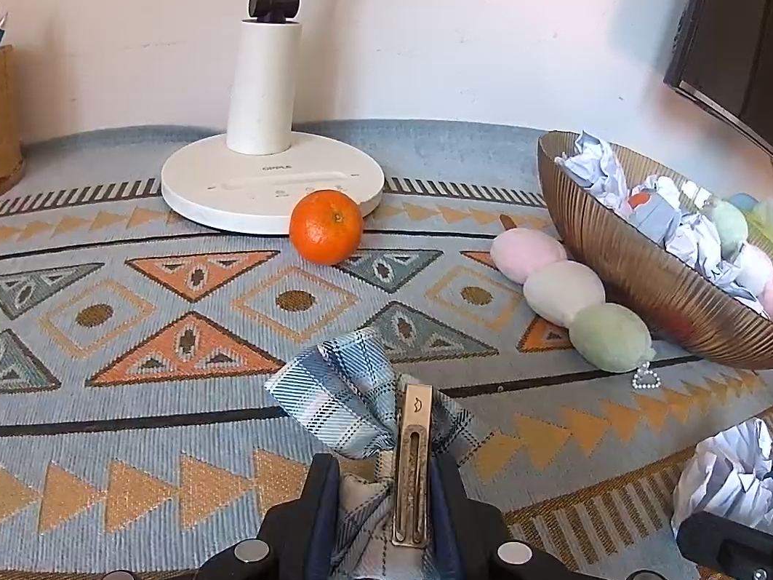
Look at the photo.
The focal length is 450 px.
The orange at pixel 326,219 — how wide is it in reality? 37mm or so.
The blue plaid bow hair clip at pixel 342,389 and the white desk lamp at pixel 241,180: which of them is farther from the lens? The white desk lamp is the farther one.
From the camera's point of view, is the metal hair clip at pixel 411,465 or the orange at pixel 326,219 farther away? Farther: the orange
